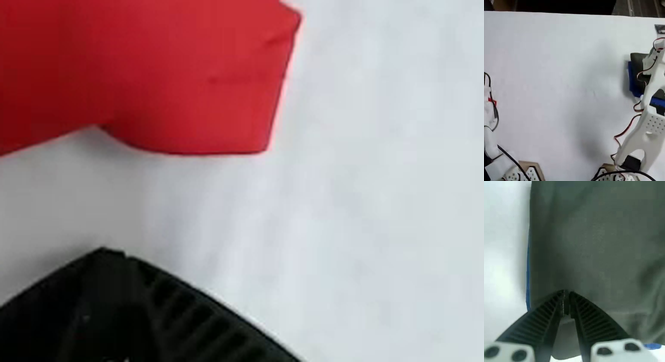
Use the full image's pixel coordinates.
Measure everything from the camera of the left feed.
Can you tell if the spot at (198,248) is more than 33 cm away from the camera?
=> No
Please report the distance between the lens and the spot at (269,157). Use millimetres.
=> Approximately 131 mm
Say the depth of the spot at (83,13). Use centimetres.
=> Approximately 11.3 cm
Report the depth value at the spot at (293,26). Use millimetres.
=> Approximately 124 mm
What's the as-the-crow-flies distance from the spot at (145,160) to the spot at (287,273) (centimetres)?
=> Approximately 3.1 cm
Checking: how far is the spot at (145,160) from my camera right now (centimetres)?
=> Approximately 13.0 cm
